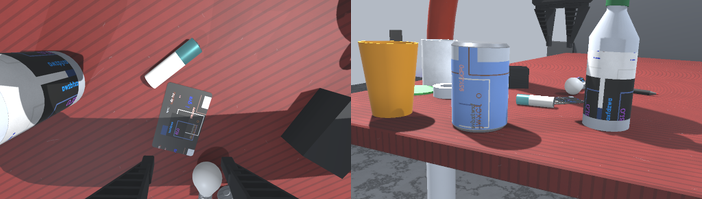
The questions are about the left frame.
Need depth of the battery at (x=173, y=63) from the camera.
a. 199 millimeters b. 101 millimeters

a

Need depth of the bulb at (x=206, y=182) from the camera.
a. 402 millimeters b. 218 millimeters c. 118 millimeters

b

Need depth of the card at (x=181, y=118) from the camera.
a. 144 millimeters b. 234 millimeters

b

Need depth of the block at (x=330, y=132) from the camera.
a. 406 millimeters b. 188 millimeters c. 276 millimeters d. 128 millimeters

b

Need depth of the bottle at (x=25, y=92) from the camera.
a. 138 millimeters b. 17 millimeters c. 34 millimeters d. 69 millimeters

a

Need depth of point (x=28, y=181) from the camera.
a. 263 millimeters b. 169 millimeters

a

